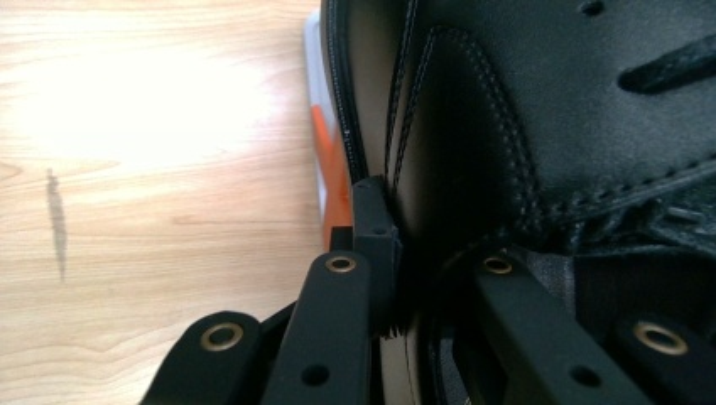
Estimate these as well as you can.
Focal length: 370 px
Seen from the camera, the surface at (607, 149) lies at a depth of 0.061 m.
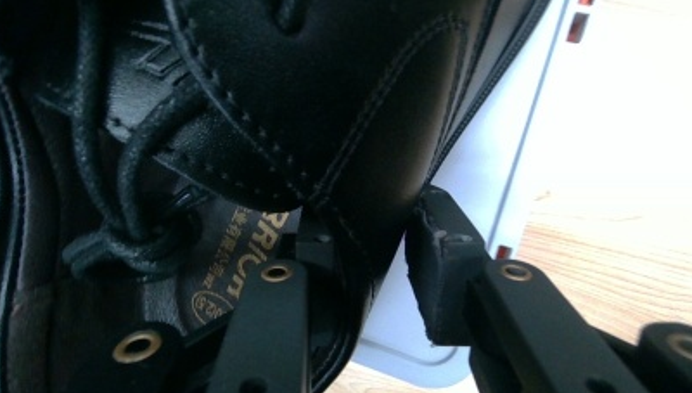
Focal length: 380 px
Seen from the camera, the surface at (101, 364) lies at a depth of 0.054 m.
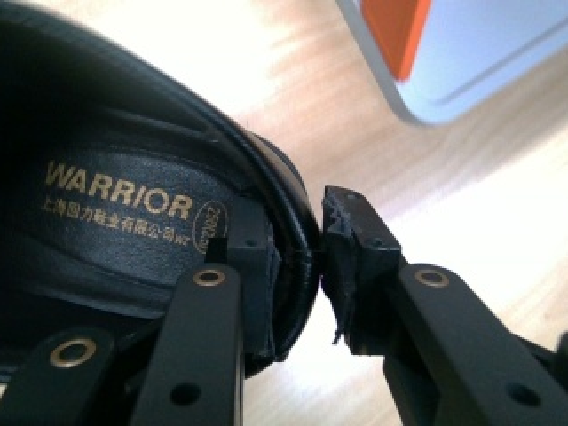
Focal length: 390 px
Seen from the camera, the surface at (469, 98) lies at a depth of 0.199 m.
